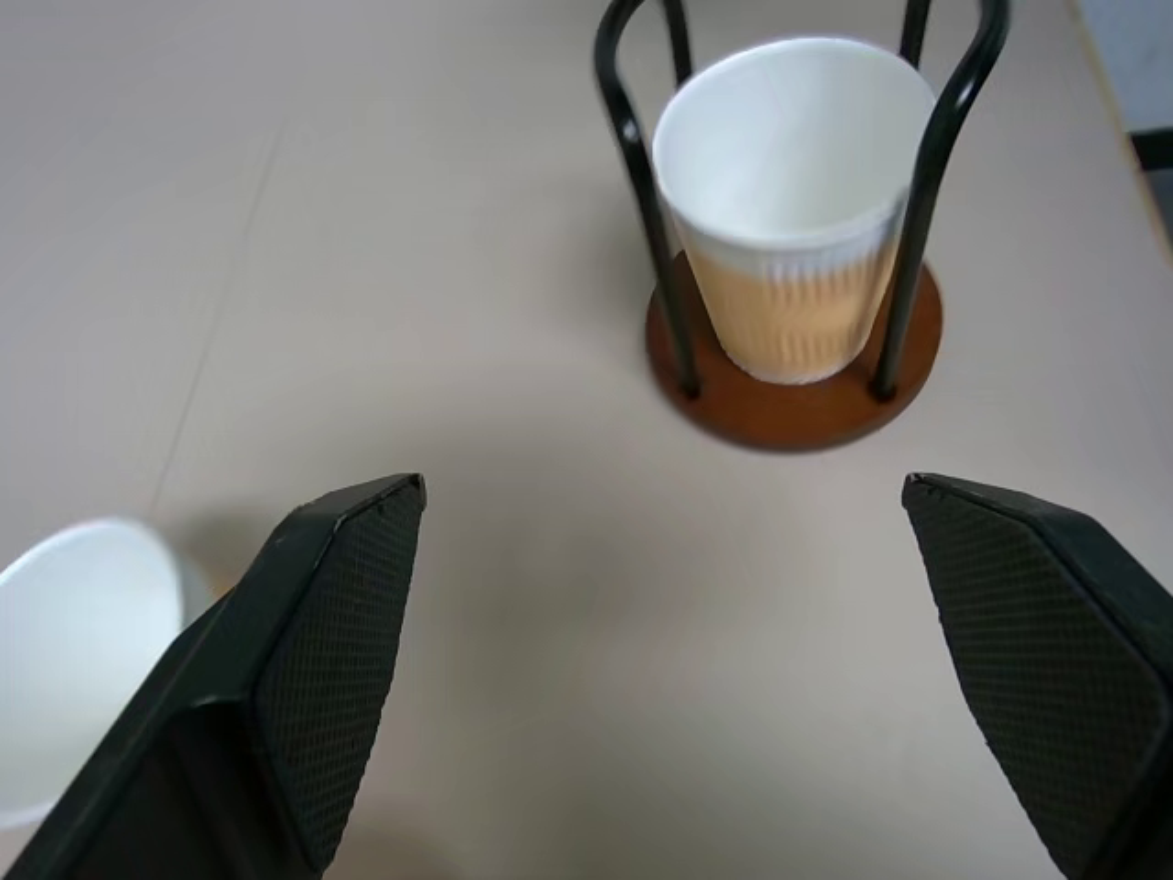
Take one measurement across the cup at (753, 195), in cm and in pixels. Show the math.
True size ~ 6.7 cm
Edges: (655, 170), (898, 233)
Apparent size = sqrt((898 - 655)**2 + (233 - 170)**2) = 251 px
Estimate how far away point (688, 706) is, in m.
0.23
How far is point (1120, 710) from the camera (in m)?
0.06
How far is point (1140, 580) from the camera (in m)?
0.07
